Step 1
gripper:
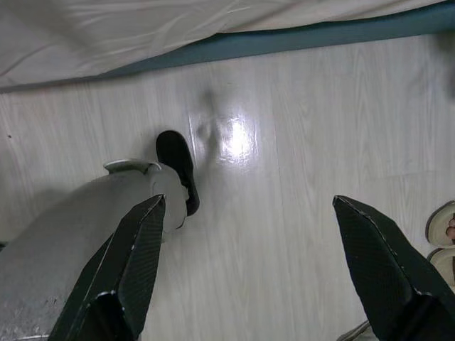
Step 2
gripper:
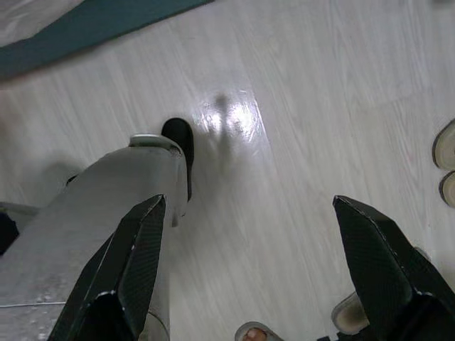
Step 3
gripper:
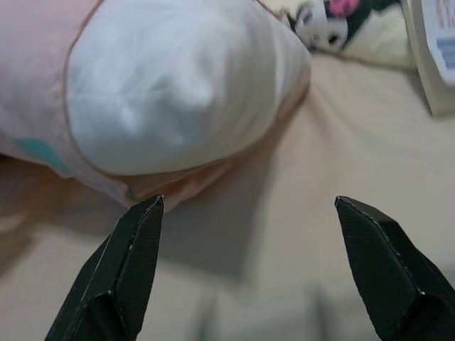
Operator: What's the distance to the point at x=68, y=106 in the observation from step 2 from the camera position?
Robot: 0.596 metres
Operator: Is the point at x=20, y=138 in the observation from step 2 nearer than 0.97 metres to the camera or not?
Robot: yes
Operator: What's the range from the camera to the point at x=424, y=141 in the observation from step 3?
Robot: 0.288 metres
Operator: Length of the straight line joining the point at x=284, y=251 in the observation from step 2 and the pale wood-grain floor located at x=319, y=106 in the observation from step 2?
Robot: 0.351 metres
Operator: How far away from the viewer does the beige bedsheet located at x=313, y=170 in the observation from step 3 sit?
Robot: 0.288 metres
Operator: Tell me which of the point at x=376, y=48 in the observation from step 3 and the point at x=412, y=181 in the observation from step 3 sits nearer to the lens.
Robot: the point at x=412, y=181 in the observation from step 3
